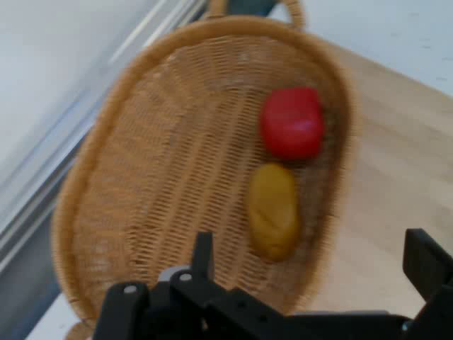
depth of the red bell pepper	0.41 meters
the red bell pepper est. width	0.06 meters
the basket distance to camera	0.49 meters
